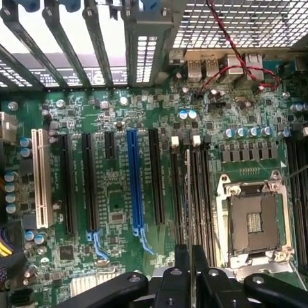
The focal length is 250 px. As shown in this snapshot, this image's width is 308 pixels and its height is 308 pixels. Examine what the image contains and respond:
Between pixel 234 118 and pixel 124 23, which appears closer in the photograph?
pixel 124 23

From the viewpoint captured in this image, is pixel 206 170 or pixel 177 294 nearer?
pixel 177 294

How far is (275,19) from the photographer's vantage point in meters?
0.178

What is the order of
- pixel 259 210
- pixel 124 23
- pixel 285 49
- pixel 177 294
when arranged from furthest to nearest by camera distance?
pixel 259 210 → pixel 285 49 → pixel 124 23 → pixel 177 294

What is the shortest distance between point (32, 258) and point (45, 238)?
22mm

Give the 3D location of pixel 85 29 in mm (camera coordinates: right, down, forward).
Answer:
(-40, -72, 148)

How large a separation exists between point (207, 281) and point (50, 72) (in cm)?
18.6

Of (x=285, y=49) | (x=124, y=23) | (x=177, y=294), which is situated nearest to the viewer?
(x=177, y=294)

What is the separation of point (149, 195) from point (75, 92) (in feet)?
0.394

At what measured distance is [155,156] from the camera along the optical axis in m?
0.238

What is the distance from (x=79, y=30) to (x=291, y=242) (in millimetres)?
268

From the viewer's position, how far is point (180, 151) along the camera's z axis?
0.798ft

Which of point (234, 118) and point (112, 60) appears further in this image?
point (234, 118)

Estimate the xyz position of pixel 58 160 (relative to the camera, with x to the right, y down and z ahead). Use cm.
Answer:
(-8.8, 0.6, 23.8)

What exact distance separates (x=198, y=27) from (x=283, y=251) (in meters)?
0.227

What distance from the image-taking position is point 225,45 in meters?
0.217

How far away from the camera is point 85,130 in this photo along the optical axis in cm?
24.3

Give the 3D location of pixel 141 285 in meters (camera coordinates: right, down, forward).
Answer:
(-0.004, 0.047, 0.089)

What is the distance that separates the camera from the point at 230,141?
25.3 cm

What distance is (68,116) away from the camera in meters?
0.242

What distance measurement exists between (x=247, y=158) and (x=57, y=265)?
206 mm

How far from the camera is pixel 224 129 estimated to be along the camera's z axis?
0.253 meters

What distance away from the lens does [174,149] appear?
9.49 inches
